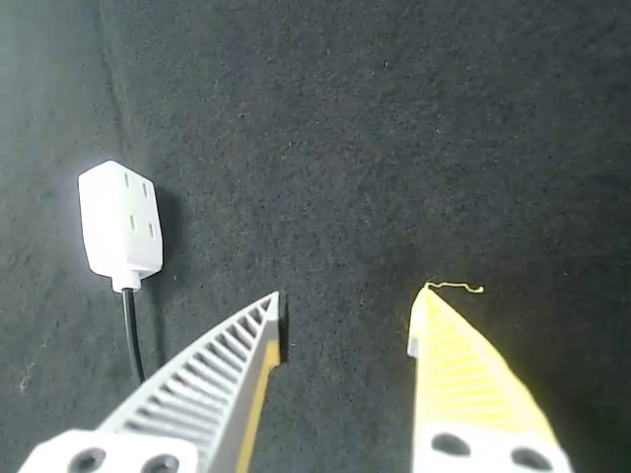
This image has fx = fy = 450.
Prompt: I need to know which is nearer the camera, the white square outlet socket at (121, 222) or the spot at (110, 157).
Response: The white square outlet socket at (121, 222).

